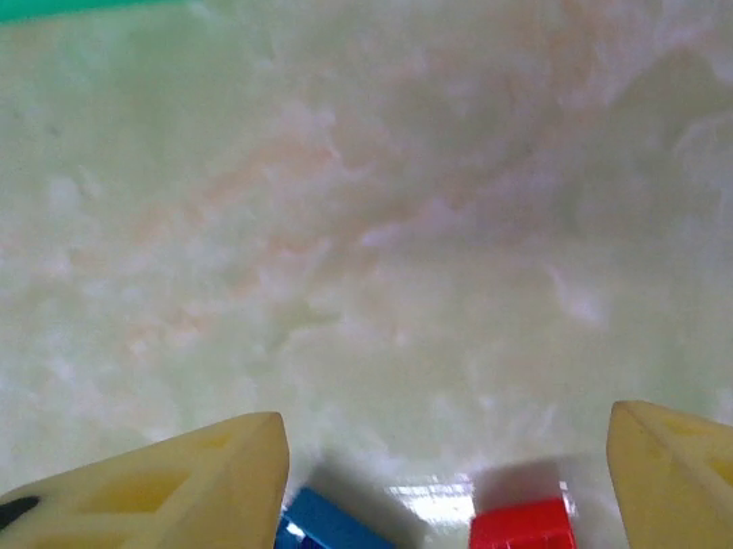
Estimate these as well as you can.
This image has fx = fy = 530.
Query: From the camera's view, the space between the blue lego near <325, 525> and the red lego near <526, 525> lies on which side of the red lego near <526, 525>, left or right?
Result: Left.
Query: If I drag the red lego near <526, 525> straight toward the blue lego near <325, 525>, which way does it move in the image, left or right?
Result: Left.
